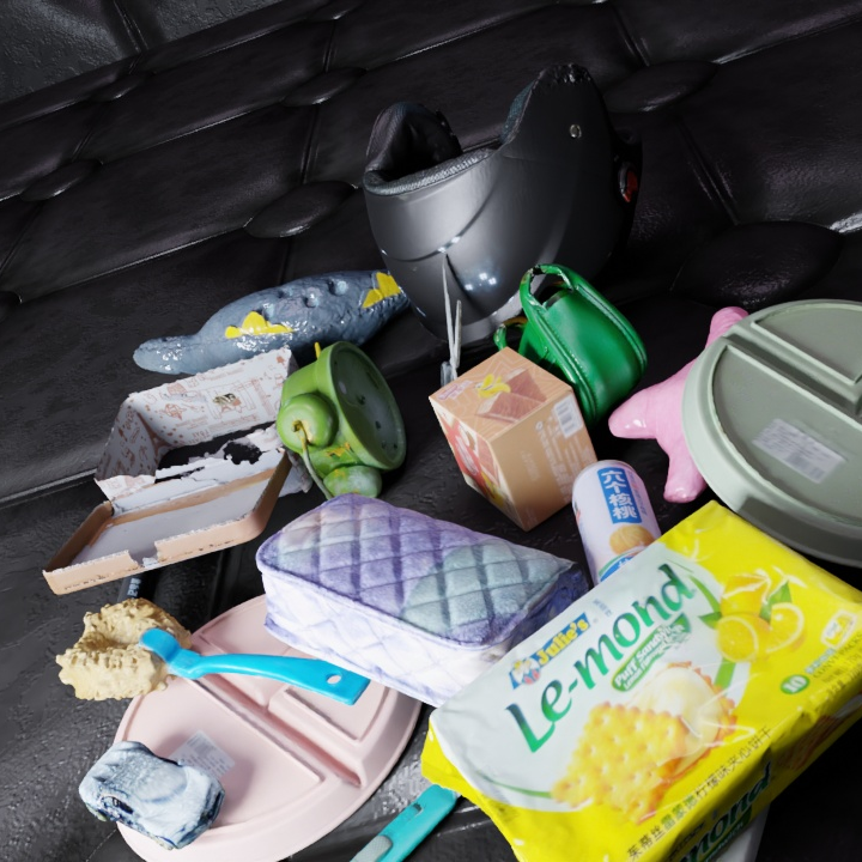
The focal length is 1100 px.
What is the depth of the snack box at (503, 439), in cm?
83.8
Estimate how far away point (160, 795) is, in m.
0.664
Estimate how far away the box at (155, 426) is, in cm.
93.2
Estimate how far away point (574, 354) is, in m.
0.828
